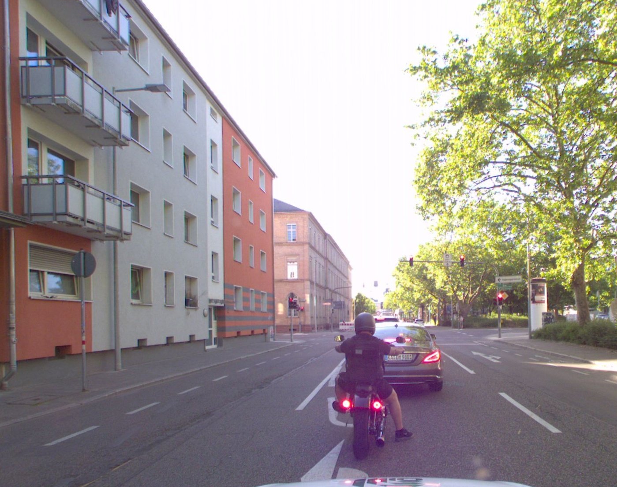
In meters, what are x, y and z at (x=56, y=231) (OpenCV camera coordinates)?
(-6.30, -0.17, 12.55)

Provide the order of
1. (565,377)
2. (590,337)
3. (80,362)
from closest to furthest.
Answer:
(565,377), (80,362), (590,337)

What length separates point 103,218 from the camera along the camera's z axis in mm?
12622

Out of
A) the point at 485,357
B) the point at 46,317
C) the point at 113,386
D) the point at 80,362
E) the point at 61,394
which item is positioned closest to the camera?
the point at 61,394

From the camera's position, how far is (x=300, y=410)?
701cm

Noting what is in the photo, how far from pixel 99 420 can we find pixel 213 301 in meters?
14.6

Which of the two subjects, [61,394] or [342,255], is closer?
[61,394]

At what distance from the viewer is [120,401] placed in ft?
30.1

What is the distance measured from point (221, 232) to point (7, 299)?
13210 millimetres

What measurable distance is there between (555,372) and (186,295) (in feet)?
48.6

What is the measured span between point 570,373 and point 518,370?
1.31 meters

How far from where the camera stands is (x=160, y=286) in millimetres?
17187

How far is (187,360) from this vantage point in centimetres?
1697

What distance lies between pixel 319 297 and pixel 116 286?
42.4 meters

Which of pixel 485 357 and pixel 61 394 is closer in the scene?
pixel 61 394

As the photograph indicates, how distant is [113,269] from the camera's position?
47.8 ft

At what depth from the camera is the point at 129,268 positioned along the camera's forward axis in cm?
1541

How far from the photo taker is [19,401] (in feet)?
30.7

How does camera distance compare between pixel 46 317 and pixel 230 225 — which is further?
pixel 230 225

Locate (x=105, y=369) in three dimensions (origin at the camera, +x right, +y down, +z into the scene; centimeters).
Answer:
(-608, 392, 1395)

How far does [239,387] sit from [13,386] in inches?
201

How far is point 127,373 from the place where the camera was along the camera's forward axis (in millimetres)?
13342

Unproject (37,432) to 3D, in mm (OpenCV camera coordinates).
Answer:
(-4024, 2867, 6914)
